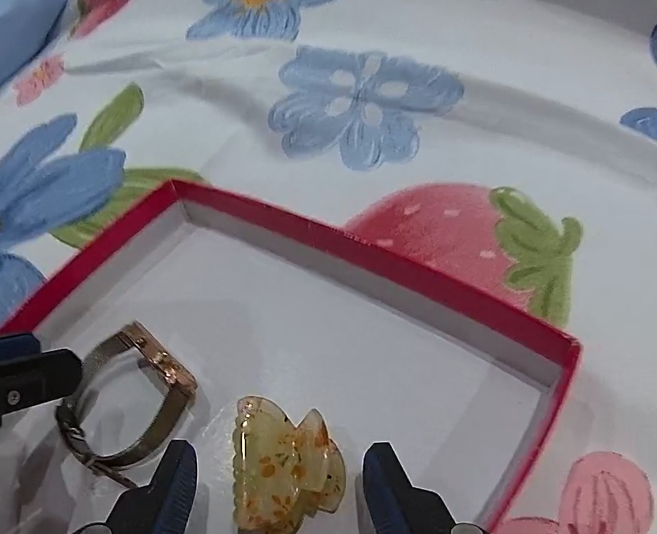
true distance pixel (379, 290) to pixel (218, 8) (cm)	30.1
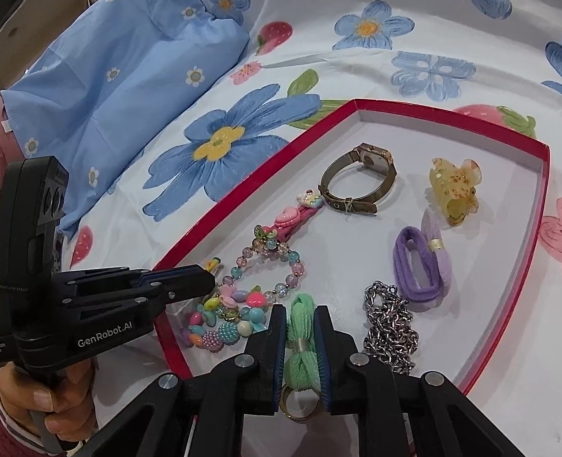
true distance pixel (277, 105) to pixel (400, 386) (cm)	34.6
